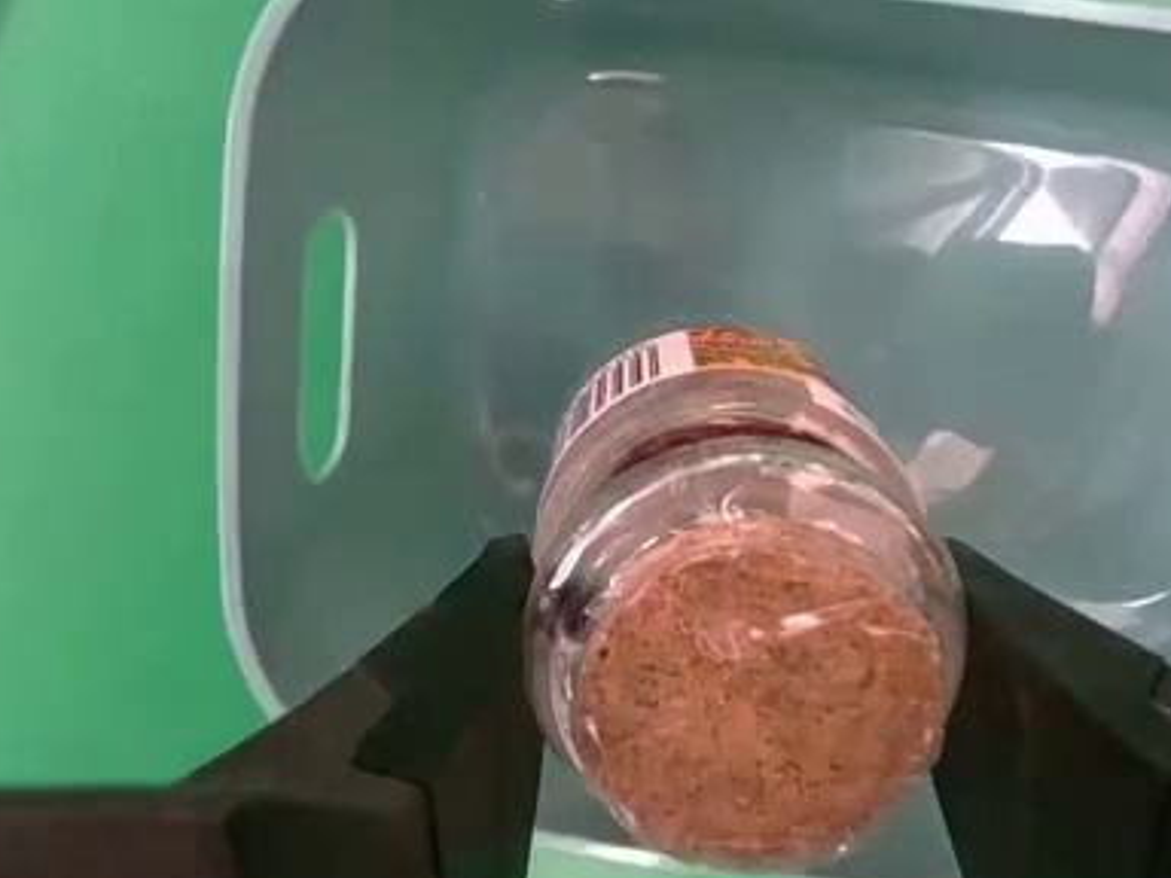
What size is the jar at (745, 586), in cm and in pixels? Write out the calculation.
True size: about 5.7 cm
Edges: (745, 330), (745, 867)
Apparent size = 867 - 330 = 537 px
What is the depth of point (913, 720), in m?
0.082
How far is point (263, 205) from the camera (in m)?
0.106
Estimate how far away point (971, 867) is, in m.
0.087
